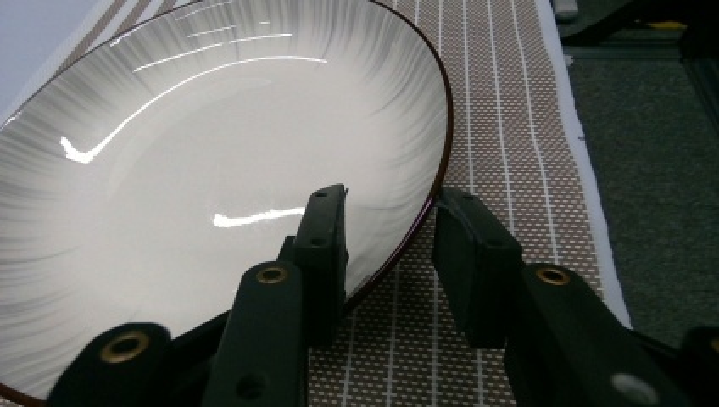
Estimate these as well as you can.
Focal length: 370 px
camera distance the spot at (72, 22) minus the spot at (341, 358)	14.3 cm
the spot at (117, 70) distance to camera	19.6 cm
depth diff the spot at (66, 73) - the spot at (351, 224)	4.6 cm
